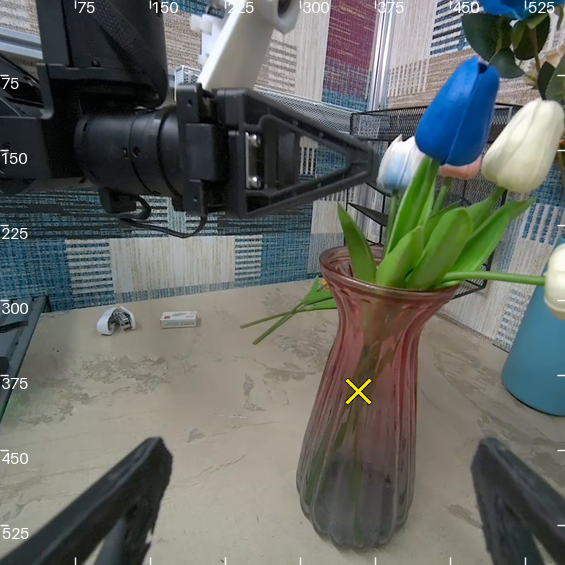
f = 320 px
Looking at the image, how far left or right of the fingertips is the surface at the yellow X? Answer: right: 0.029 metres
